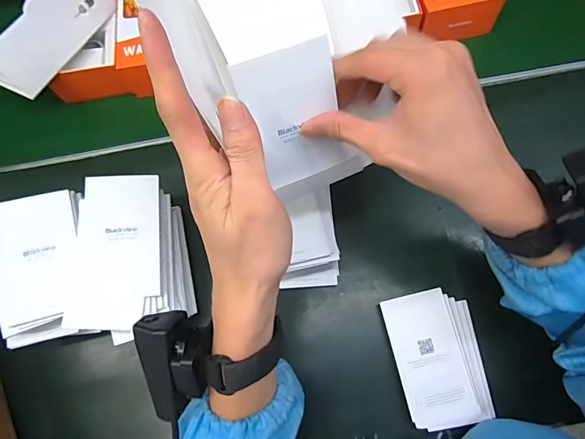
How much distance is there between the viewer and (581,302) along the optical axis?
0.873 feet

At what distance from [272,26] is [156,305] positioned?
0.26 meters

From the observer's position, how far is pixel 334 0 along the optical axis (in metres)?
0.28

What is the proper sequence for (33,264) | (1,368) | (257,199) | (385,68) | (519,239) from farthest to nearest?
(1,368) > (33,264) > (519,239) > (385,68) > (257,199)

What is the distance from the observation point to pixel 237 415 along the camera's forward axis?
0.27 m

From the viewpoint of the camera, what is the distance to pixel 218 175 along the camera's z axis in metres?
0.22

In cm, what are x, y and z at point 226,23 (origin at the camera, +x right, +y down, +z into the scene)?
(-4.2, -12.7, 26.3)

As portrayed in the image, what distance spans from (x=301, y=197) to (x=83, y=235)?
212 mm

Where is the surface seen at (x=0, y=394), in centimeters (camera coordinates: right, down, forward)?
(-29.6, 17.9, 41.1)

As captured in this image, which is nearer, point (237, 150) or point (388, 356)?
point (237, 150)

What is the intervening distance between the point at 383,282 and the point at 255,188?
0.863 feet

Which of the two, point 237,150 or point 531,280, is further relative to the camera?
point 531,280

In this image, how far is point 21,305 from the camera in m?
0.36

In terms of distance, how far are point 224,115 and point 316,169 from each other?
0.389 feet

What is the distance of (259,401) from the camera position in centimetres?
28.2

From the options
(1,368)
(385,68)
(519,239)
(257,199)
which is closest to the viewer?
(257,199)

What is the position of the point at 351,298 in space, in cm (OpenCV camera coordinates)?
(6.5, 8.7, 42.8)

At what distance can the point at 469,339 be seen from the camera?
39.9 cm

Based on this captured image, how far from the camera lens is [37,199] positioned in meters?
0.40

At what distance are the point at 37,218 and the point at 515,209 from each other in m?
0.41

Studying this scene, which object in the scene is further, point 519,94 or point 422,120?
point 519,94

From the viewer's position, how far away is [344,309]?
426 millimetres

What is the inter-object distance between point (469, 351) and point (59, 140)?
796 millimetres
